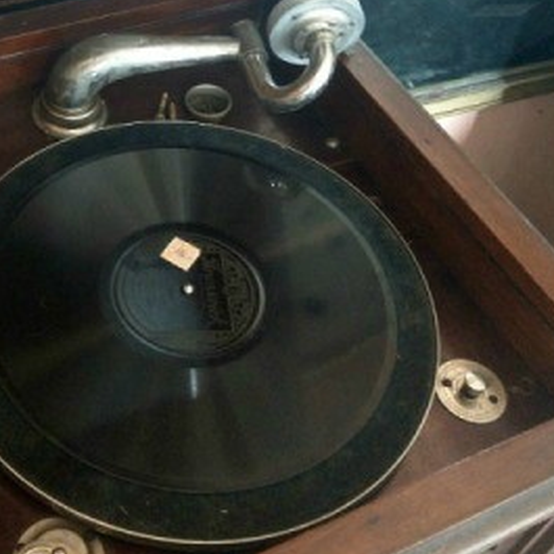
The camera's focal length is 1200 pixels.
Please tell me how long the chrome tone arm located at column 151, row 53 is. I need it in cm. 22.5 cm
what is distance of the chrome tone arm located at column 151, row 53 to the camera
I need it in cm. 81.0 cm
